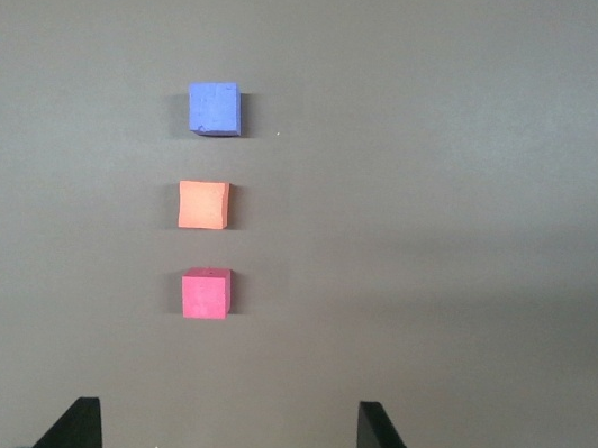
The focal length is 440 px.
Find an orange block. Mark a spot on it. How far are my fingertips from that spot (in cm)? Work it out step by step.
Where the fingertips would meet: at (230, 426), depth ≈ 16.4 cm
Orange block: at (202, 200), depth ≈ 57.2 cm
Ahead = object depth − fingertip depth = 57.2 − 16.4 = 40.8 cm
Right of the fingertips ≈ -6.1 cm
Down from the fingertips ≈ -14.3 cm
Straight-line distance = √(ahead² + right² + down²) = √(40.8² + (-6.1)² + (-14.3)²) = 43.7 cm
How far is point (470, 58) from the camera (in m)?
0.579
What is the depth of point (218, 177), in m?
0.627
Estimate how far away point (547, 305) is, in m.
0.633
